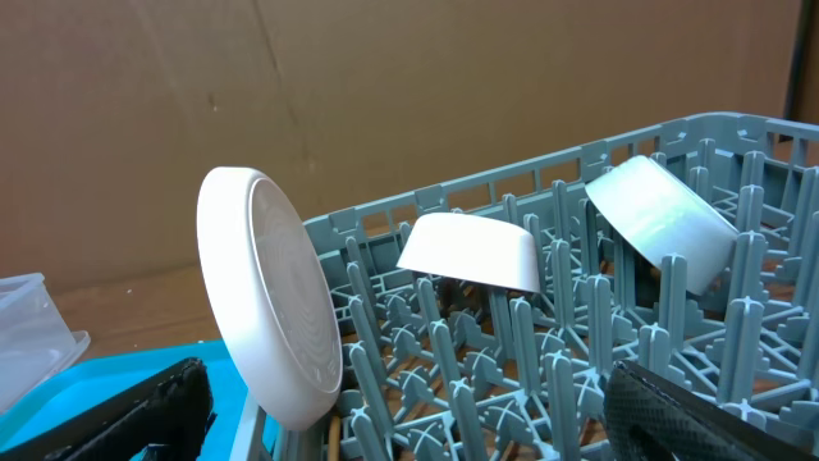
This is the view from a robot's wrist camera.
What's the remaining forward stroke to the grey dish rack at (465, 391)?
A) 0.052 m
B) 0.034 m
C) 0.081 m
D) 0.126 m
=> C
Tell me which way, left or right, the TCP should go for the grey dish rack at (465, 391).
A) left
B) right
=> B
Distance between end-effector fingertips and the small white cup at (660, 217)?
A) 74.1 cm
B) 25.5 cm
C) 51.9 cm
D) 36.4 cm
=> B
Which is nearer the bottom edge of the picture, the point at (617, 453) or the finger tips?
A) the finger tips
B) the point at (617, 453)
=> B
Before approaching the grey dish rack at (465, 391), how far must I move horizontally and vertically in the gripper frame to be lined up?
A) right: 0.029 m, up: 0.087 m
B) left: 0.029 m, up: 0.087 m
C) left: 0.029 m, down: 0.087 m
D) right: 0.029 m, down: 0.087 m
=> D
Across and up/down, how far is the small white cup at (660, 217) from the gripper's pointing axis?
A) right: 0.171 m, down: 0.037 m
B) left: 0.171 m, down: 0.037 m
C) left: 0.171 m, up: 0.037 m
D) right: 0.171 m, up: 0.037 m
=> A
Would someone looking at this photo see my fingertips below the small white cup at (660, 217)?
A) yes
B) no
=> A
